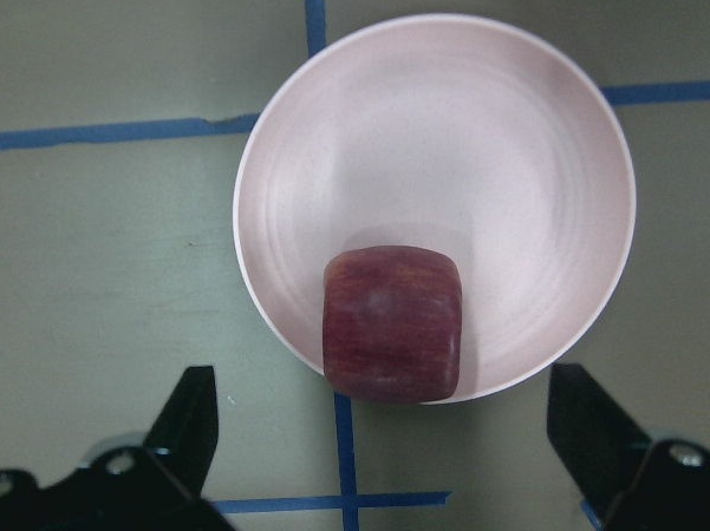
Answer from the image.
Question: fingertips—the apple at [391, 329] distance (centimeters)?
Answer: around 7.6 cm

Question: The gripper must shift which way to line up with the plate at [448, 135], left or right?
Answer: right

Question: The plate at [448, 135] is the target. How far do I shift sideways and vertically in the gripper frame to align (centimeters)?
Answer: right 4.0 cm, then up 6.8 cm

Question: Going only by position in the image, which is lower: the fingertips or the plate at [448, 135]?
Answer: the fingertips

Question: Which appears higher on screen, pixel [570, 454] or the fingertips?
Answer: the fingertips

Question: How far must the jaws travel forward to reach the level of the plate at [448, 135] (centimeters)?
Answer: around 14.3 cm

